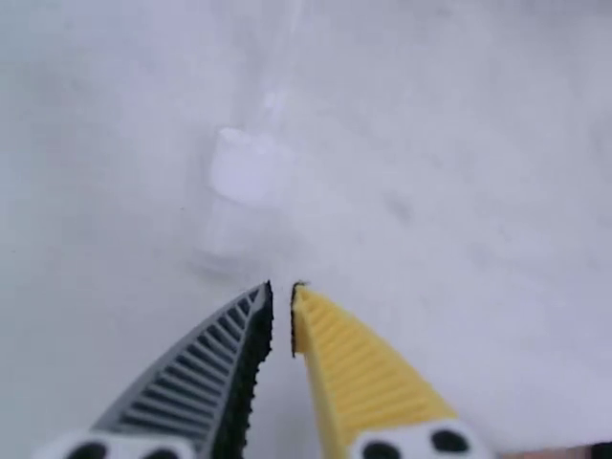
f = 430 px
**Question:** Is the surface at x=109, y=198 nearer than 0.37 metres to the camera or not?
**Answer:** yes

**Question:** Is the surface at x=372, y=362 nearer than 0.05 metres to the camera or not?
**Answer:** no

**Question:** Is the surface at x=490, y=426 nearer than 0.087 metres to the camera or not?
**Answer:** no

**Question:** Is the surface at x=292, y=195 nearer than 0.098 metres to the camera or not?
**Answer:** no

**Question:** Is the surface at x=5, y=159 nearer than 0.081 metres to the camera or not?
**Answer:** no

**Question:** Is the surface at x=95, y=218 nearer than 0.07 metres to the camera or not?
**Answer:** no

